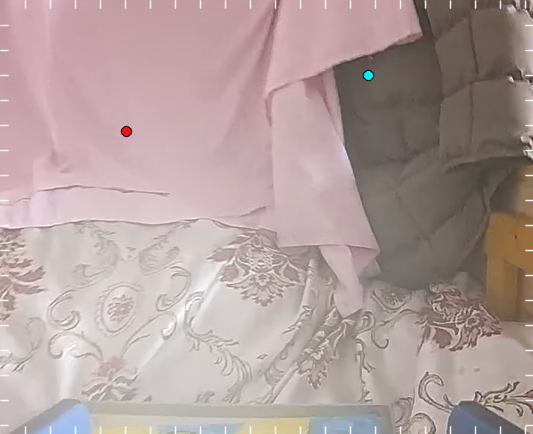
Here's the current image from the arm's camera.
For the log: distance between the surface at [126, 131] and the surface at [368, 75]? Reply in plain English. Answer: Roughly 484 millimeters.
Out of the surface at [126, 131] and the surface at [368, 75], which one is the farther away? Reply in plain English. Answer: Farther: the surface at [126, 131]
